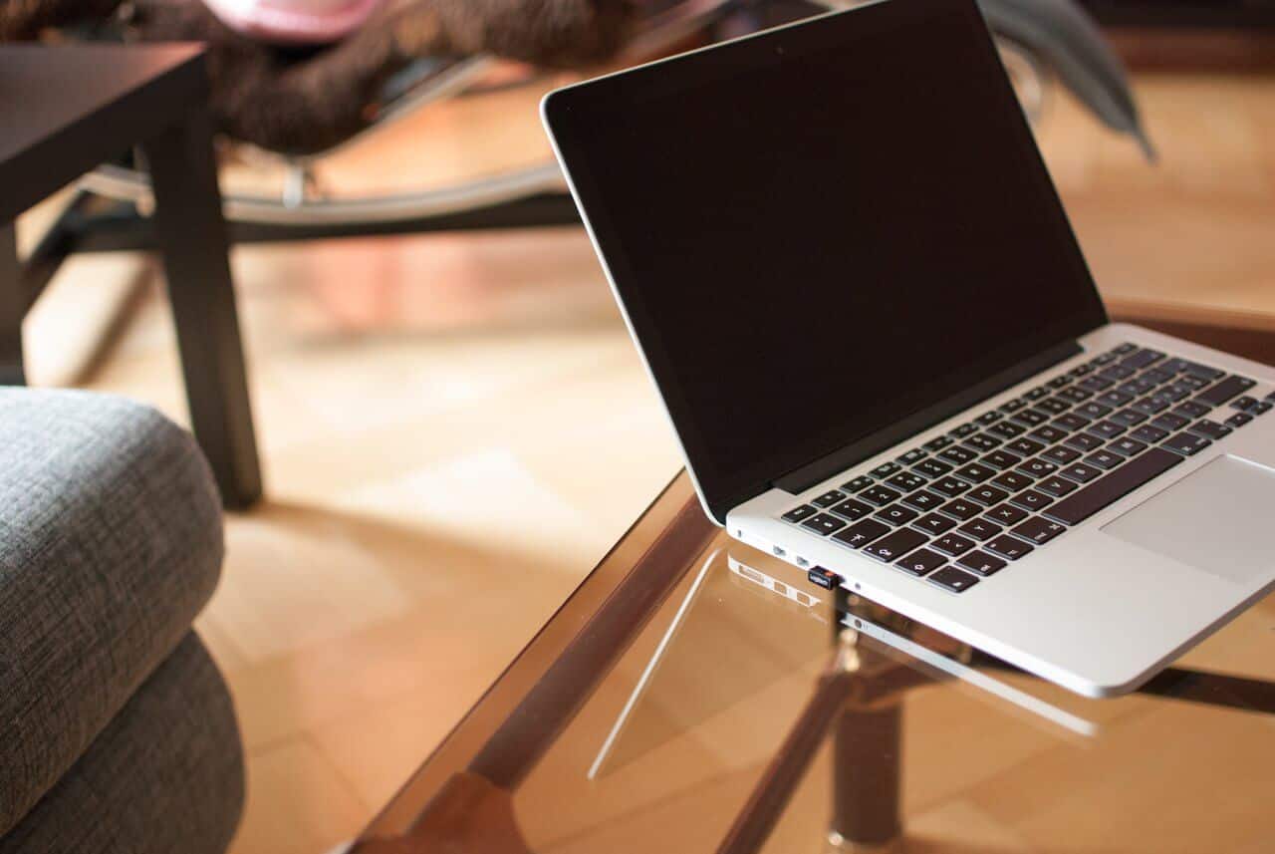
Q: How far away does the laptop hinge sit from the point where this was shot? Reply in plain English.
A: The laptop hinge appears at a camera distance of 4.1ft.
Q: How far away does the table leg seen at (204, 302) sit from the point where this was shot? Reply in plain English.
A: The table leg seen at (204, 302) appears at a camera distance of 7.1ft.
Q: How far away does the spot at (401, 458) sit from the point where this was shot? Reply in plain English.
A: The spot at (401, 458) appears at a camera distance of 7.9ft.
